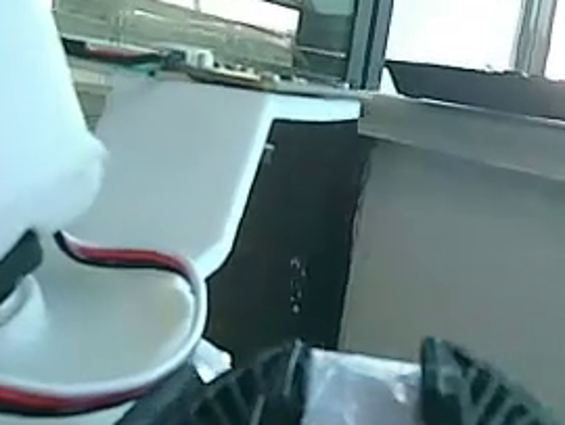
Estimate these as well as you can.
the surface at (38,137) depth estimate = 12.5 cm.
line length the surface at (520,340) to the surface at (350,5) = 26.1 cm.
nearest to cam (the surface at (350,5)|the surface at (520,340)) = The surface at (520,340).
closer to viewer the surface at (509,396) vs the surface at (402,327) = The surface at (509,396).
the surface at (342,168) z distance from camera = 68.7 cm.
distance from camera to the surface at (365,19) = 65.1 cm.
